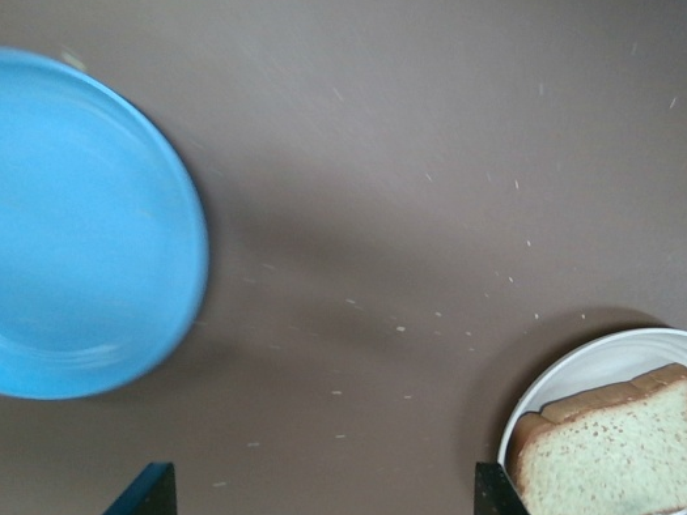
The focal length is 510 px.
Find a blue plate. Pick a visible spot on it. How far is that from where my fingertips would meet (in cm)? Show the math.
Where the fingertips would meet: at (327, 473), depth ≈ 16.4 cm
Blue plate: at (71, 229), depth ≈ 30.2 cm
Ahead = object depth − fingertip depth = 30.2 − 16.4 = 13.8 cm
Right of the fingertips ≈ -16.2 cm
Down from the fingertips ≈ -9.4 cm
Total distance = √(ahead² + right² + down²) = √(13.8² + (-16.2)² + (-9.4)²) = 23.3 cm
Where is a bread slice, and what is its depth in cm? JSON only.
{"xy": [606, 459], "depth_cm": 36.1}
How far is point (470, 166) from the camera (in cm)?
32.2
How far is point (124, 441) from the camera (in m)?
0.352
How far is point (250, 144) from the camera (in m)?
0.306
